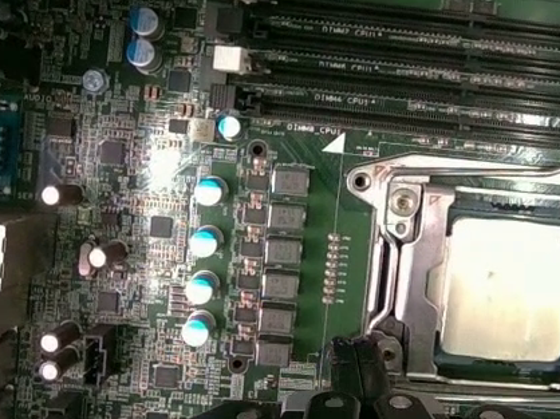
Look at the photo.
For the point at (82,83) and the point at (243,418), which is farther from the camera? Tell me briefly.
The more distant is the point at (82,83).
The point at (3,402) is how far from the camera? Report lengths in centimeters. Tell me briefly.
It's roughly 16.8 centimeters from the lens.
how far away is the point at (369,329) from the point at (243,418)
Report lengths in centimeters. Tell me briefly.
About 6.6 centimeters.
Along the viewing direction, how far away is the point at (369,329)? Report lengths in centimeters. Tell me briefly.
Approximately 16.3 centimeters.
How far is the point at (59,214) away from the point at (391,47)? Report lengths in centimeters. Tell me briefly.
About 11.4 centimeters apart.
How far does the camera sit from the point at (31,352)? Report lengths in centimeters. Tell me briefly.
The depth is 17.2 centimeters.
How far from the camera would you say the point at (59,214) is? Report lengths in centimeters. Tell me briefly.
It's roughly 16.8 centimeters from the lens.
